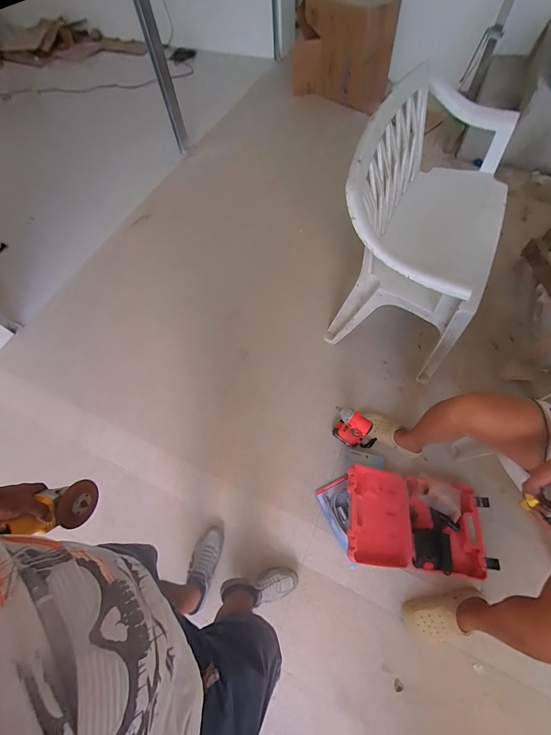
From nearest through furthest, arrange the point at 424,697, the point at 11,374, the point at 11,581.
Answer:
the point at 11,581 → the point at 424,697 → the point at 11,374

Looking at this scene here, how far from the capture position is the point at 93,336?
1.679 meters

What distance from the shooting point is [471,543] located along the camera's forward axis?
3.436 feet

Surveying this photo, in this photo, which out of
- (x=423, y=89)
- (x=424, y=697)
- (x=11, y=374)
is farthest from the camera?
(x=11, y=374)

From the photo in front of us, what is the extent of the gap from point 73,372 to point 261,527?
50.98 inches

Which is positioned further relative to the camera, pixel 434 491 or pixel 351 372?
pixel 351 372

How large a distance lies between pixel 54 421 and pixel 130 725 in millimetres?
1589

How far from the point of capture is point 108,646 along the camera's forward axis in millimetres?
251

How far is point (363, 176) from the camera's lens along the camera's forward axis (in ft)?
2.942

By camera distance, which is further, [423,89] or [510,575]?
[423,89]

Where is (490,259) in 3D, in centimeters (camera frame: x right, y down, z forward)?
(88.0, -44.2, 119.8)

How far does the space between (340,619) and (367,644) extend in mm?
104

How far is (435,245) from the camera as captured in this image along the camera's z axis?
1267 millimetres

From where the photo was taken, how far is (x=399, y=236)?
4.303 ft

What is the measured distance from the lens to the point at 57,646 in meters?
0.218

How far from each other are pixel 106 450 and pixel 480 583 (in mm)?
1575

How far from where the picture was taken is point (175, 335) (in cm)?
178.2

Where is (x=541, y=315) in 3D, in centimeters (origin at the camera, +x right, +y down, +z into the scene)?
(119.3, -23.4, 131.4)

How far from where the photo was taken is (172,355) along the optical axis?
165.7 centimetres

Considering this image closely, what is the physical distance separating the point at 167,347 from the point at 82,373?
46.9cm

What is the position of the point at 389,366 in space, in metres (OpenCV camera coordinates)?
(0.559, -0.005, 1.431)

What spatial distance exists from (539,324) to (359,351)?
792mm

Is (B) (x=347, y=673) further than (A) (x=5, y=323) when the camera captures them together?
No
